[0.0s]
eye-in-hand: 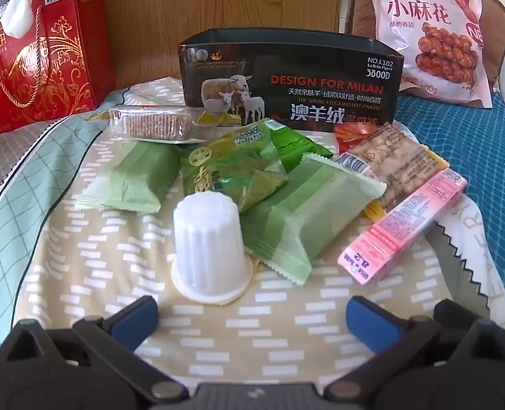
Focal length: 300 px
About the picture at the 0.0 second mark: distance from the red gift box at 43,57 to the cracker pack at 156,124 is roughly 263 mm
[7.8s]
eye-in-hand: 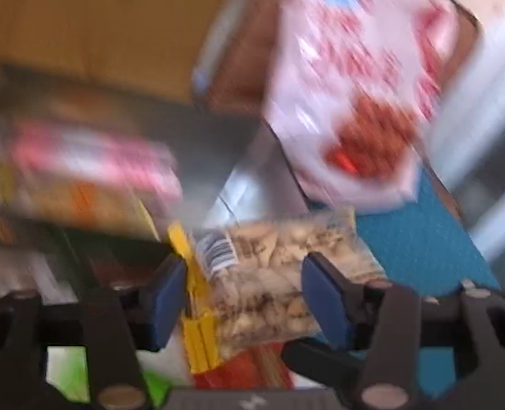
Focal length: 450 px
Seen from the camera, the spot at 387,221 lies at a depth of 445 mm.
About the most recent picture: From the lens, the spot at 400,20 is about 390 mm away.
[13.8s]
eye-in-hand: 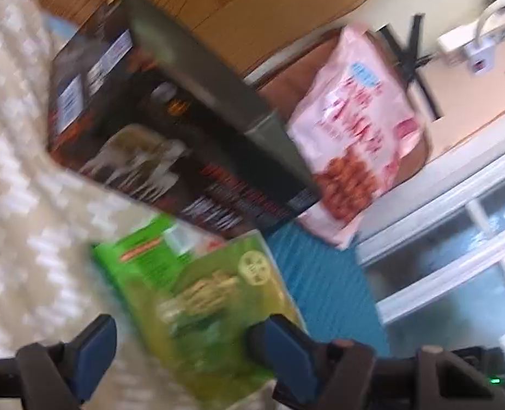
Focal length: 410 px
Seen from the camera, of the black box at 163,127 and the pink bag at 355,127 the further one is the pink bag.
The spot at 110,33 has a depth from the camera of 217 mm.
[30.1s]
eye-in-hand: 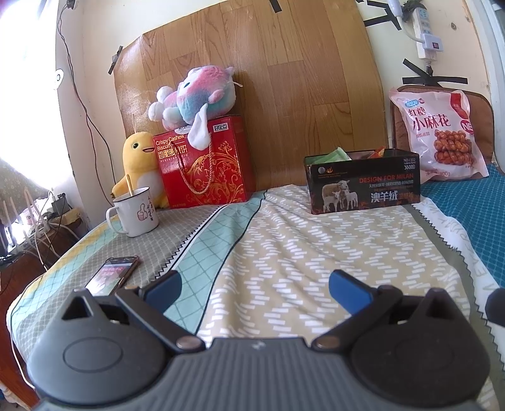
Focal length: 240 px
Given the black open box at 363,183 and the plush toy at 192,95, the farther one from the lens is the plush toy.
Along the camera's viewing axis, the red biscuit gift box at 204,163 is 523 mm out.
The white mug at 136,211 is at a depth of 439 mm.
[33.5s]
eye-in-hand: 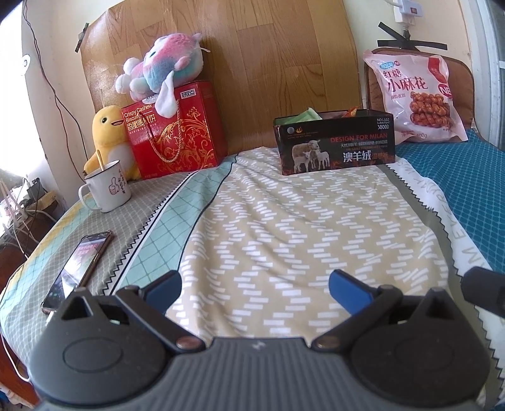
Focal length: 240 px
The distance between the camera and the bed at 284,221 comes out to 270 mm.
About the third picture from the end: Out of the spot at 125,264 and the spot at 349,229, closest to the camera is the spot at 125,264.
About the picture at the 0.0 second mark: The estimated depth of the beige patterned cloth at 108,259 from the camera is 167 mm.
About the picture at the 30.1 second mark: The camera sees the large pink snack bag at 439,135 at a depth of 379 mm.
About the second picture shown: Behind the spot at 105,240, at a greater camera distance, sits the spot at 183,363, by 57 mm.
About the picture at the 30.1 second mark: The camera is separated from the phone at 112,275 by 303 mm.
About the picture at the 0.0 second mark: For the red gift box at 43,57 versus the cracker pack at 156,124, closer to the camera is the cracker pack.
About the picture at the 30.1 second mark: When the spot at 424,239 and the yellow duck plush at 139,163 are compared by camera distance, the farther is the yellow duck plush at 139,163.
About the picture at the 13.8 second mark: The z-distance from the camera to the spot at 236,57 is 468 mm.
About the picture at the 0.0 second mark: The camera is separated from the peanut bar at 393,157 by 203 mm.
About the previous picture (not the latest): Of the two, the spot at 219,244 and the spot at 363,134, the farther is the spot at 363,134.
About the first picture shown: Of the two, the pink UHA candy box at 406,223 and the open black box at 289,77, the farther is the open black box.
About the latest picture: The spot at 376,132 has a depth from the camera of 333 mm.
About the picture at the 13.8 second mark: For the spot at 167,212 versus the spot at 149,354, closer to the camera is the spot at 149,354.
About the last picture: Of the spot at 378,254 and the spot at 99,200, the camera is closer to the spot at 378,254.
